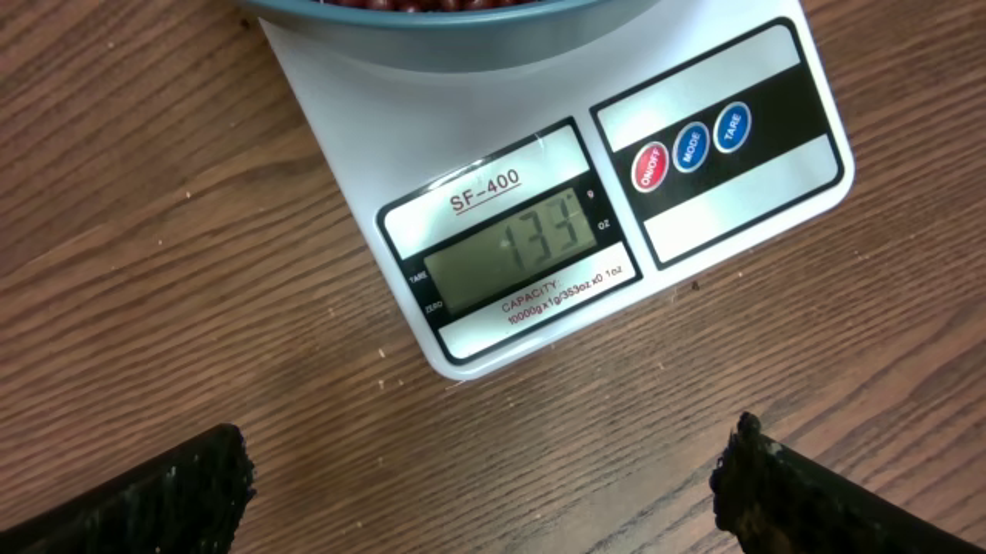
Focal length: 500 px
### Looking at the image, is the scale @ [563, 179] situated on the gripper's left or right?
Right

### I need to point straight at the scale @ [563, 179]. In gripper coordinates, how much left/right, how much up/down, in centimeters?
Right: 2.2 cm and up: 3.1 cm

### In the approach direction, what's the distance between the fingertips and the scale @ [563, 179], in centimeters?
Approx. 8.3 cm

